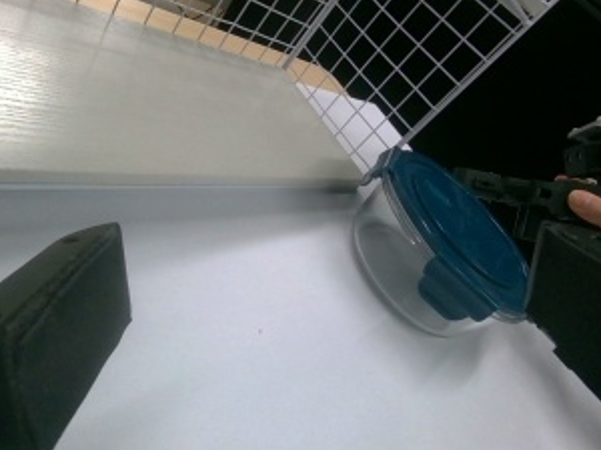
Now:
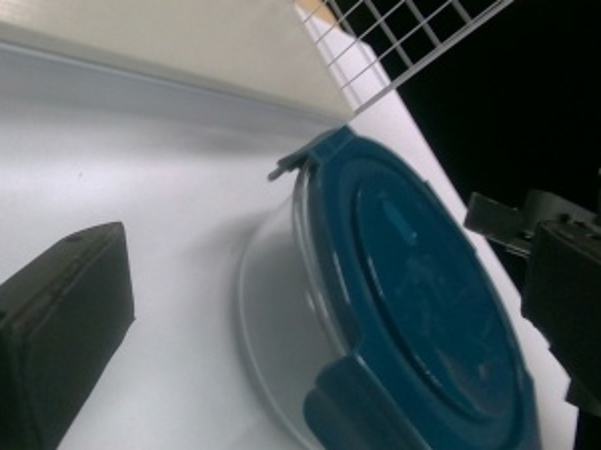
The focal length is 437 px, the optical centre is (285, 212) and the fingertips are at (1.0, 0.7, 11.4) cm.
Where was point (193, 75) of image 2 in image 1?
[210, 177]
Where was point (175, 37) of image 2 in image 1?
[191, 145]
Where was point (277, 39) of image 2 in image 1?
[282, 122]
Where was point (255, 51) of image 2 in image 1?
[264, 139]
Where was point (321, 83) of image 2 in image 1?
[329, 154]
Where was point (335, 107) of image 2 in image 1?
[345, 174]
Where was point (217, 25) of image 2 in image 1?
[227, 123]
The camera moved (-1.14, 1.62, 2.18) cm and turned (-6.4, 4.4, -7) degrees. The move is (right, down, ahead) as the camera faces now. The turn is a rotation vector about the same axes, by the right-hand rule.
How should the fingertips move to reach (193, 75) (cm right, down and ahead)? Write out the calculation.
Match in image 1: (210, 177)
Lens distortion: small
Without the rotation = (210, 177) rotated by (6.4, -4.4, 7) degrees = (181, 115)
Disparity in y = 115 - 75 = 40 px
Pixels from centre = 115 - 212 = -97 px
Depth = (focal length * move down - pixels from centre * move ahead) / disparity = (437 * 1.62 - (-97) * 2.18) / 40 = (707.94 - (-211.46)) / 40 = 919.4 / 40 = 23.0 cm
Right of the camera = (x - centre x) * depth / focal length = (193 - 285) * 23.0 / 437 = -4.8 cm
Down from the camera = (y - centre y) * depth / focal length = (75 - 212) * 23.0 / 437 = -7.2 cm
From the fingertips = (right, down, depth) - fingertips = (-4.8, -7.2, 23.0) - (1.0, 0.7, 11.4) = (-5.8, -7.9, 11.6) cm
Would closing now pinch that exact spot? no
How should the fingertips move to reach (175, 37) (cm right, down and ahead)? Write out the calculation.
Match in image 1: (191, 145)
Lens distortion: small
Without the rotation = (191, 145) rotated by (6.4, -4.4, 7) degrees = (165, 79)
Disparity in y = 79 - 37 = 42 px
Pixels from centre = 79 - 212 = -133 px
Depth = (focal length * move down - pixels from centre * move ahead) / disparity = (437 * 1.62 - (-133) * 2.18) / 42 = (707.94 - (-289.94)) / 42 = 997.88 / 42 = 23.8 cm
Right of the camera = (x - centre x) * depth / focal length = (175 - 285) * 23.8 / 437 = -6.0 cm
Down from the camera = (y - centre y) * depth / focal length = (37 - 212) * 23.8 / 437 = -9.5 cm
From the fingertips = (right, down, depth) - fingertips = (-6.0, -9.5, 23.8) - (1.0, 0.7, 11.4) = (-7.0, -10.2, 12.4) cm
Would closing now pinch that exact spot? no
